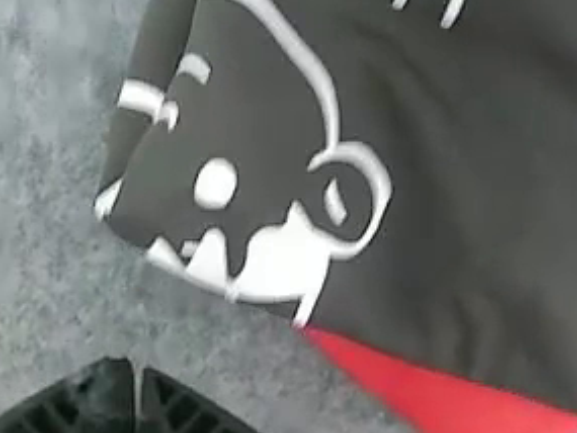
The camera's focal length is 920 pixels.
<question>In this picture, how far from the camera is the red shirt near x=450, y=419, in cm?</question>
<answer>26.5 cm.</answer>
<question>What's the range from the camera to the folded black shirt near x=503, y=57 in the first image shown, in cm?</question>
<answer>23.6 cm.</answer>
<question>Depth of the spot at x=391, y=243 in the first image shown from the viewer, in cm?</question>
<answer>23.7 cm.</answer>
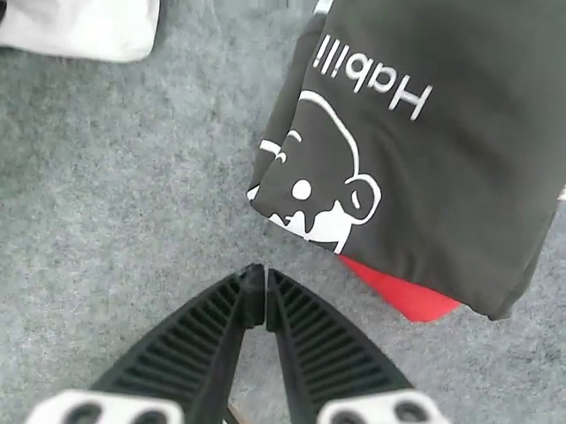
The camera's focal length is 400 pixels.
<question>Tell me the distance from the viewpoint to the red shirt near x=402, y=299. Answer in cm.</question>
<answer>25.3 cm.</answer>
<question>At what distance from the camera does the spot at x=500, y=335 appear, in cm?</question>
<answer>29.2 cm.</answer>
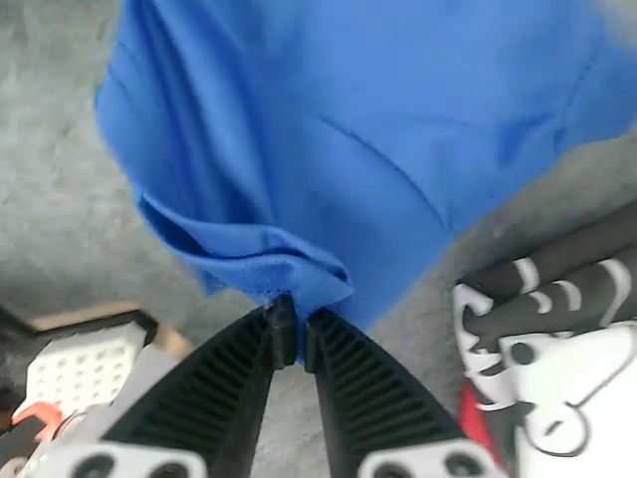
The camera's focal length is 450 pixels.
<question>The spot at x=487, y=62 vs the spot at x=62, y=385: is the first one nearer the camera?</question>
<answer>Yes.</answer>
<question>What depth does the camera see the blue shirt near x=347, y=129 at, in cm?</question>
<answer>19.3 cm.</answer>
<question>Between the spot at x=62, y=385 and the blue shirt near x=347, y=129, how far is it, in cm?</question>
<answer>19.5 cm.</answer>
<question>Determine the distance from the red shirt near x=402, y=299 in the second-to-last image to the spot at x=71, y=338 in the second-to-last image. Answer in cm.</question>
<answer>21.6 cm.</answer>
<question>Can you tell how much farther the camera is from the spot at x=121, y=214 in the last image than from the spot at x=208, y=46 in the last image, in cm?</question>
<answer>5.1 cm.</answer>
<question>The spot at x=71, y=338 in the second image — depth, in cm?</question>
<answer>26.4 cm.</answer>
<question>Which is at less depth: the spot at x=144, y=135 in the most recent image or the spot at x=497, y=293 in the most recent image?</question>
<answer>The spot at x=144, y=135 in the most recent image.</answer>
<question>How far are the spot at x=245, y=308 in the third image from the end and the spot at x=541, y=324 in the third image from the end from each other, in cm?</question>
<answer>8.3 cm.</answer>
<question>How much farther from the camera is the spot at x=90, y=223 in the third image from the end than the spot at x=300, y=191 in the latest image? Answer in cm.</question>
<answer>6.3 cm.</answer>
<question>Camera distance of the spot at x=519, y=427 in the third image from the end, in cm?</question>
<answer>26.3 cm.</answer>
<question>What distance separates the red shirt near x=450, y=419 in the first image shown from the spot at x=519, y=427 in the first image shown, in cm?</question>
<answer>1.8 cm.</answer>
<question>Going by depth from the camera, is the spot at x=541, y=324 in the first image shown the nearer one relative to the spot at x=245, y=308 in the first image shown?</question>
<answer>Yes.</answer>
